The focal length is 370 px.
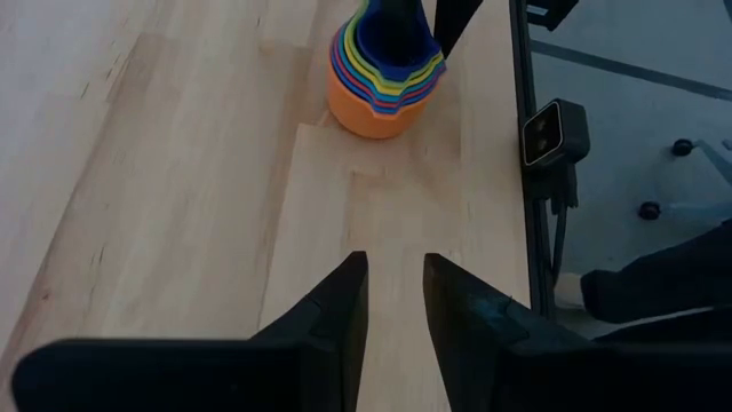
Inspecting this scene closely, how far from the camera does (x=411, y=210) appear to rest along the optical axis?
11.56 inches

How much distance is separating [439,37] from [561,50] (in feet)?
5.241

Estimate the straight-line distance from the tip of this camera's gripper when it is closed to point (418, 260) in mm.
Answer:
174

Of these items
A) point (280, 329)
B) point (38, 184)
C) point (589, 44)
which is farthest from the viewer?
point (589, 44)

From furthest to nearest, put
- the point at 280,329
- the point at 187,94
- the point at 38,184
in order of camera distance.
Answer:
the point at 187,94 → the point at 38,184 → the point at 280,329

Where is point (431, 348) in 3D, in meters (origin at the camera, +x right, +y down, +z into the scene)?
(0.044, 0.097, 0.259)

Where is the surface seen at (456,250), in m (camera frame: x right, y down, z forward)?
(0.069, 0.031, 0.289)

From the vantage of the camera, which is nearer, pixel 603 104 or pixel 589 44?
pixel 603 104

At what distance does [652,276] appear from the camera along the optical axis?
3.086ft

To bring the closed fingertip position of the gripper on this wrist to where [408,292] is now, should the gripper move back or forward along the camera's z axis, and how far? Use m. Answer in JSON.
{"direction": "forward", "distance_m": 0.161}

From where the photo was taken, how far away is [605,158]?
140.3cm

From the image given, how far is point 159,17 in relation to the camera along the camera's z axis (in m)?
0.311

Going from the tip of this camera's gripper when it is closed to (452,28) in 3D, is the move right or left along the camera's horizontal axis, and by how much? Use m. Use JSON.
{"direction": "right", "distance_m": 0.051}

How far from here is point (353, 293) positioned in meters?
0.077

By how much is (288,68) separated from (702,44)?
2.323 metres

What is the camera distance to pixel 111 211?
0.820ft

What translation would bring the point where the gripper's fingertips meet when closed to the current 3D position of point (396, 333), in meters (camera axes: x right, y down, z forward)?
(0.009, 0.067, 0.149)

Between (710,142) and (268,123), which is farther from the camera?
(710,142)

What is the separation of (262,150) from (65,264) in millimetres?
147

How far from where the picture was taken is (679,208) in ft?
4.396

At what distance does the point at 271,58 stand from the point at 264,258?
175 millimetres

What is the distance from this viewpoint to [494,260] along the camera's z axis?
0.958 feet

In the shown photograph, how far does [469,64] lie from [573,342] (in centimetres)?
34.7

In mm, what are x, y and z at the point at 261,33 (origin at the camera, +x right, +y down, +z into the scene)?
(-95, -156, 325)

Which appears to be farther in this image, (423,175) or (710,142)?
(710,142)

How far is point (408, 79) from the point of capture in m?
0.249

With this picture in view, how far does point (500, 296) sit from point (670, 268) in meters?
1.106
